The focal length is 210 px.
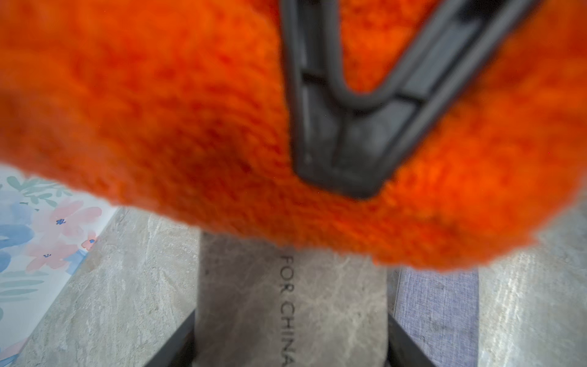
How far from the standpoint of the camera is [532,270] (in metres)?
0.19

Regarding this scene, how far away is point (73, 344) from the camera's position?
0.36m

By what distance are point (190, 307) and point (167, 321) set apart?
0.147ft

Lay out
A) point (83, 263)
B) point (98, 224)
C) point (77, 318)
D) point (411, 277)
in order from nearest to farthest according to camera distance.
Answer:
point (411, 277) → point (77, 318) → point (83, 263) → point (98, 224)

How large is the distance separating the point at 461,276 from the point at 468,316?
0.03 m

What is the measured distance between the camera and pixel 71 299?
406 millimetres

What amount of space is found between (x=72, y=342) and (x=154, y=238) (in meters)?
0.21

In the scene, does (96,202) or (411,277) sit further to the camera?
(96,202)

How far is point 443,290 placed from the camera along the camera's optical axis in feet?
0.60

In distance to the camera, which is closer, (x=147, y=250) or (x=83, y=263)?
(x=147, y=250)

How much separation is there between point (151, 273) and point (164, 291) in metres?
0.05

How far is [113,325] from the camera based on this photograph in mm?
343

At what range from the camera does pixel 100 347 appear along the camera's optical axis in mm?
335

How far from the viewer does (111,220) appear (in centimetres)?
45.7

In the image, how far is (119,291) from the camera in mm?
368

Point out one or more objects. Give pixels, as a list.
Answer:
- grey eyeglass case (254,301)

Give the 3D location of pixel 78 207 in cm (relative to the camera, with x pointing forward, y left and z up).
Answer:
(43.4, 44.6, -4.1)

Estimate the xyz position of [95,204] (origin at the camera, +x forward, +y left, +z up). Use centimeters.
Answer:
(45.4, 42.8, -3.6)
